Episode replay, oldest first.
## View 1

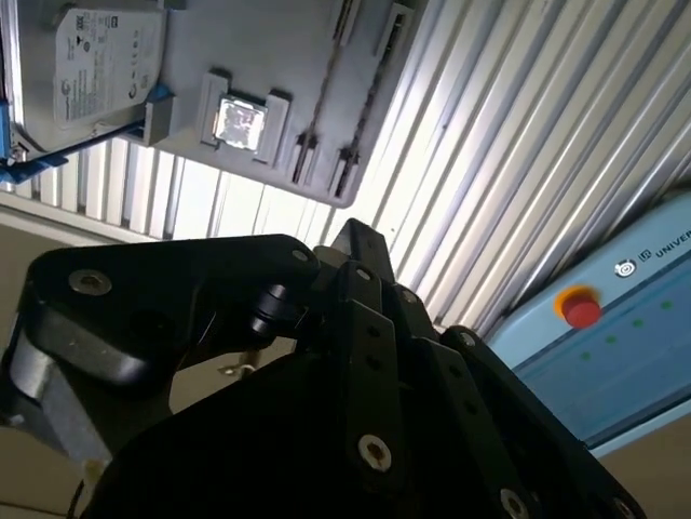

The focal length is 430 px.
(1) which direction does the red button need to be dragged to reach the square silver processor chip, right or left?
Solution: Left
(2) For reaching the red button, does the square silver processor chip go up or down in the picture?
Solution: Down
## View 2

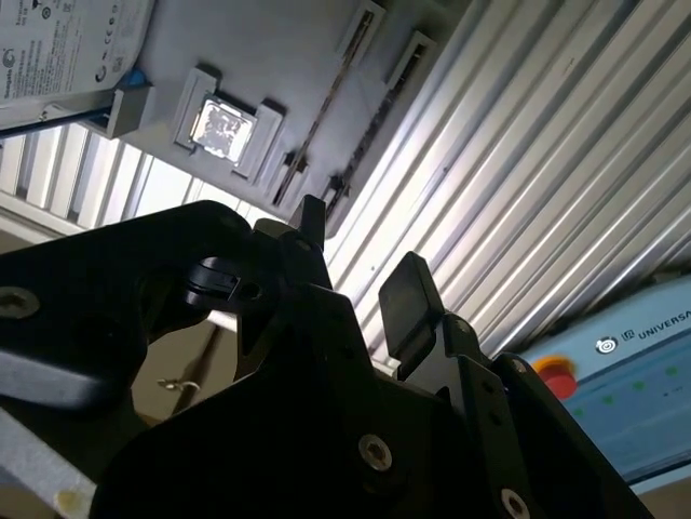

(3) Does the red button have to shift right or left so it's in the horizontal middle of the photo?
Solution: Left
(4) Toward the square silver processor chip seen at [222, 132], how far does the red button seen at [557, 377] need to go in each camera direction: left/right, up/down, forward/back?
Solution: 25.6 centimeters to the left, then 18.2 centimeters up, then 5.4 centimeters back
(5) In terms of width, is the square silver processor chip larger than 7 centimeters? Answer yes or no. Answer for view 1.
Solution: No
